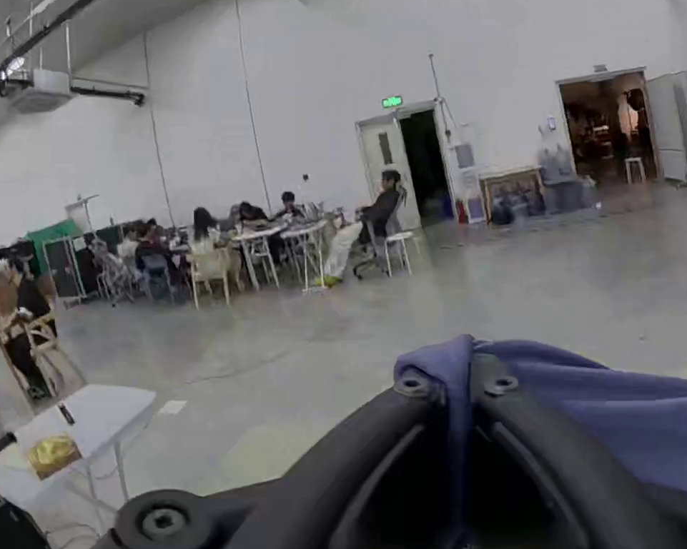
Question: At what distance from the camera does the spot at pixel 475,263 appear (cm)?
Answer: The spot at pixel 475,263 appears at a camera distance of 439.2 cm.

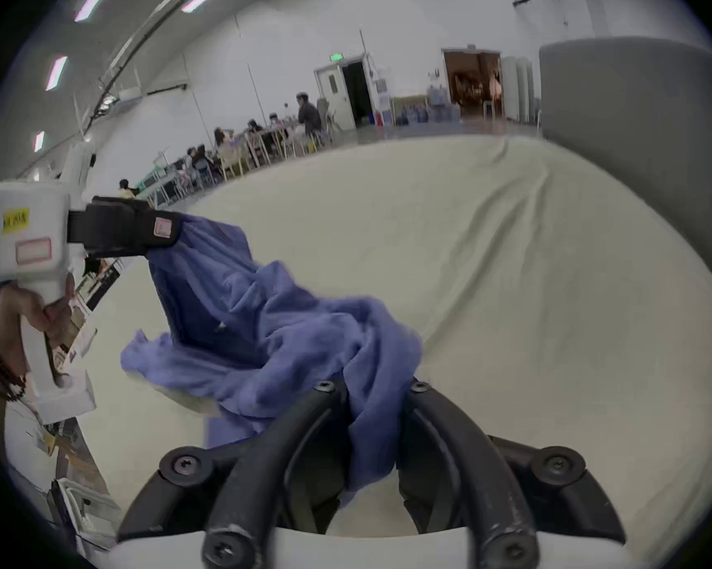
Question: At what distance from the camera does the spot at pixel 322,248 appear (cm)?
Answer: The spot at pixel 322,248 appears at a camera distance of 40.5 cm.

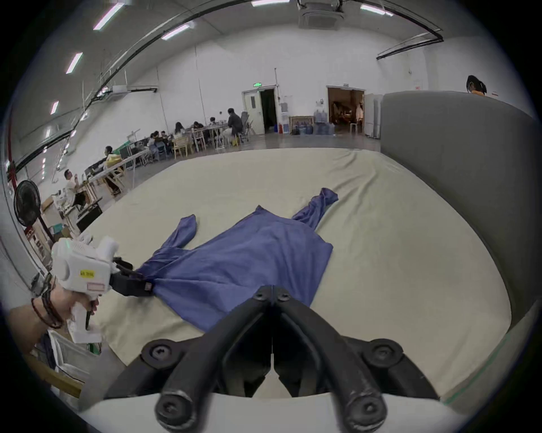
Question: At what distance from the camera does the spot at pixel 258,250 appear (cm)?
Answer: The spot at pixel 258,250 appears at a camera distance of 35.8 cm.

